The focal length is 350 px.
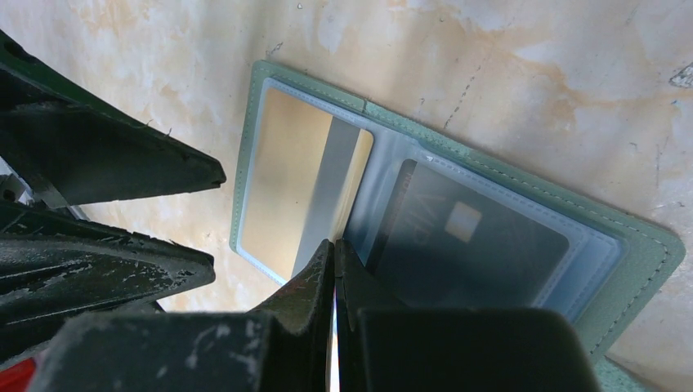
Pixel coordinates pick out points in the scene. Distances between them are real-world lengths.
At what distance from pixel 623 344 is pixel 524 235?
0.04 meters

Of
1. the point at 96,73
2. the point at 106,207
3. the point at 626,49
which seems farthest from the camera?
the point at 106,207

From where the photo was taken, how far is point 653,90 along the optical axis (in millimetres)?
85

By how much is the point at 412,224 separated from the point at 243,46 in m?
0.12

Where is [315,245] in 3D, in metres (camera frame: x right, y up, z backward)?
(-0.014, -0.021, -0.156)

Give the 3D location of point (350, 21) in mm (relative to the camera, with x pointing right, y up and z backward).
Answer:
(1, 66, -130)

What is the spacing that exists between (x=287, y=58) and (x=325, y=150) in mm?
46

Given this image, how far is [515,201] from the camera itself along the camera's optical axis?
0.350ft

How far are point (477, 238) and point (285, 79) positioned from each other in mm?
102

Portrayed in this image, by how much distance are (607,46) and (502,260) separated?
0.211ft

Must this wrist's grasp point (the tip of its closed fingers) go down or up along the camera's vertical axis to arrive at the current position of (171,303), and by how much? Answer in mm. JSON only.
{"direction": "down", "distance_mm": 62}

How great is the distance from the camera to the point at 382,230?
13.4 cm

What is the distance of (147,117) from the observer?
0.24 metres

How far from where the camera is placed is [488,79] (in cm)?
10.7

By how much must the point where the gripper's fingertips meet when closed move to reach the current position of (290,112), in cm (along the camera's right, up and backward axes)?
(-2.0, 5.7, -0.1)

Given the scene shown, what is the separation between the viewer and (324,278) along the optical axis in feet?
0.33

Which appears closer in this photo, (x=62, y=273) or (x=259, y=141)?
(x=62, y=273)

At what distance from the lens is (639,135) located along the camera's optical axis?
0.09m

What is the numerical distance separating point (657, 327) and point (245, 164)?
16.8 centimetres

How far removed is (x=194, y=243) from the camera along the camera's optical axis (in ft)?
0.77

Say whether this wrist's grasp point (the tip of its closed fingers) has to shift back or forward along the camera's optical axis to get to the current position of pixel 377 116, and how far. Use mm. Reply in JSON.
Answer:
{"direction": "back", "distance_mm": 19}

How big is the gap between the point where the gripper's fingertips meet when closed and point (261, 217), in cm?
4.7

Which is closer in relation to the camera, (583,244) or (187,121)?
(583,244)

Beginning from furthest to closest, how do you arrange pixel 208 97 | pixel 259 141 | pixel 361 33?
pixel 208 97
pixel 259 141
pixel 361 33

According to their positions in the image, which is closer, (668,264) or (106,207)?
(668,264)

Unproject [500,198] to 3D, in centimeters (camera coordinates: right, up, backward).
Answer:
(4.8, 0.0, -10.9)

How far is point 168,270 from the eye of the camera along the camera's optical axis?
11.4 cm
